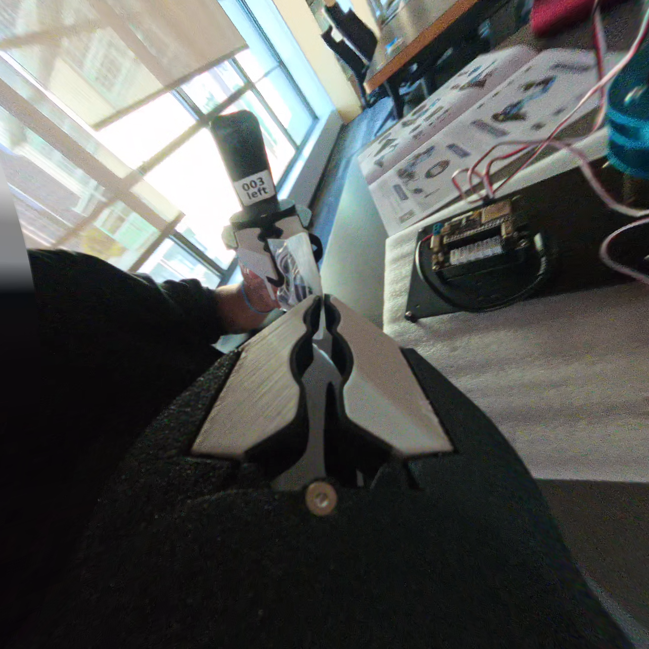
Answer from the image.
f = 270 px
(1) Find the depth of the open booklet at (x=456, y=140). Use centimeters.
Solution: Its depth is about 40.0 centimeters.
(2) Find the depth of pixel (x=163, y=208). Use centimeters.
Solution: Its depth is about 173.2 centimeters.
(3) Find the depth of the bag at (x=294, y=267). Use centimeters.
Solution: Its depth is about 17.7 centimeters.
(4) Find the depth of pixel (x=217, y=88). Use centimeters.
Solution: Its depth is about 265.5 centimeters.
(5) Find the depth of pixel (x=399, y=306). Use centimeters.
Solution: Its depth is about 27.5 centimeters.
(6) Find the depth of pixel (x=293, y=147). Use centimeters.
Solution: Its depth is about 352.4 centimeters.
